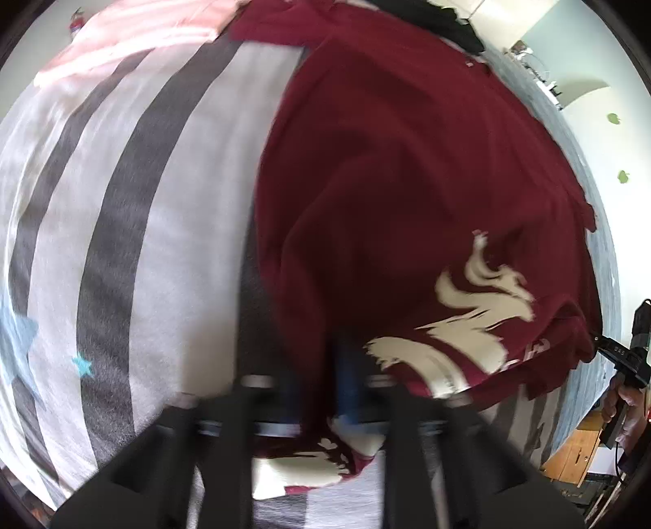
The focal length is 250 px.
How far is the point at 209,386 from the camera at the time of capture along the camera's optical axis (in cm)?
9.8

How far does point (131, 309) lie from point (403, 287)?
0.136m

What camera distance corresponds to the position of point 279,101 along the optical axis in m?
0.143

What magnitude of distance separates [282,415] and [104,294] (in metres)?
0.100

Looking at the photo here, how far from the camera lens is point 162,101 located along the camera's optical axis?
0.118 m

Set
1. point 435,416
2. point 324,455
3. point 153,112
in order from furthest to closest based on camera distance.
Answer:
point 153,112 > point 324,455 > point 435,416

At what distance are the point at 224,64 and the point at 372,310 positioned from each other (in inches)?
8.17

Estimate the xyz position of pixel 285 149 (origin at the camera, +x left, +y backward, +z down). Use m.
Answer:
(0.019, -0.133, -0.068)

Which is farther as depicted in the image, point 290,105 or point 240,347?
point 290,105

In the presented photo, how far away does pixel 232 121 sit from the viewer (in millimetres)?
126

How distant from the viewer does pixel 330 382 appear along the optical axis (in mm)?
102

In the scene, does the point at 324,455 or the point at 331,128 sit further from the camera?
the point at 331,128

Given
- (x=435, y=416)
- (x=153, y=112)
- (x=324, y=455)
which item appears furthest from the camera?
(x=153, y=112)

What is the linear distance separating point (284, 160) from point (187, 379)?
0.406ft

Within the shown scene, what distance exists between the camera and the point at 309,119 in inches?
5.61

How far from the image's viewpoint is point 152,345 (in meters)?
0.091

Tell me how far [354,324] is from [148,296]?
0.326ft

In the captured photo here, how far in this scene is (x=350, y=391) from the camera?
0.244ft

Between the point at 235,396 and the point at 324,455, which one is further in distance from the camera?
the point at 324,455

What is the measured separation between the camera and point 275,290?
11.3 centimetres

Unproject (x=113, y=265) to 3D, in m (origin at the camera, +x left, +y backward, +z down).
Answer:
(0.101, -0.093, -0.001)

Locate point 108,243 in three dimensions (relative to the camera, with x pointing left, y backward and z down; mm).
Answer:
(107, -94, -12)

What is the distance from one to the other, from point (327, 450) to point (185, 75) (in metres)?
0.255

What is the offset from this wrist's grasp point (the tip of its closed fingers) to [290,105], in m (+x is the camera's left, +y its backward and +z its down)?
(0.018, -0.010, -0.142)

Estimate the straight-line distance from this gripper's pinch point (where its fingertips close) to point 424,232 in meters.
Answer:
0.082

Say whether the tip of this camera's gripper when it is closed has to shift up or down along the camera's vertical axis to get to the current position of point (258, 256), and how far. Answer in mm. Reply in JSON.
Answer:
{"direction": "up", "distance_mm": 40}

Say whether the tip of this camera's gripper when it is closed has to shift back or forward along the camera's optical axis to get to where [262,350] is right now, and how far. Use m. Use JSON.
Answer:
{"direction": "back", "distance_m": 0.023}
